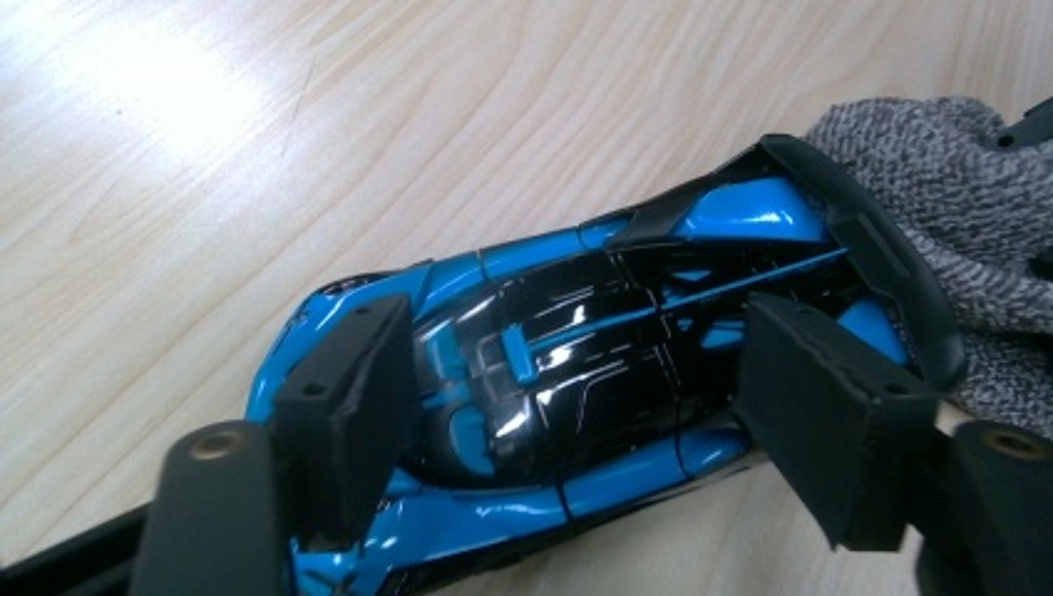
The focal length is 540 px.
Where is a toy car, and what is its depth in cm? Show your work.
Pixel: (579, 329)
Opposite edges: (551, 233), (642, 504)
Apparent size = √((642 − 551)² + (504 − 233)²) = 286 px
Physical size ≈ 6.0 cm
Distance from the camera = focal length × physical size ÷ apparent size = 540 × 6.0 ÷ 286 = 11.3 cm
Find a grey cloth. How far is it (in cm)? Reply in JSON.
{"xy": [962, 192], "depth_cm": 12.2}
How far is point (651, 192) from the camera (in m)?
0.164
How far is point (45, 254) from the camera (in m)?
0.153
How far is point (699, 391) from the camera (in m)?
0.099
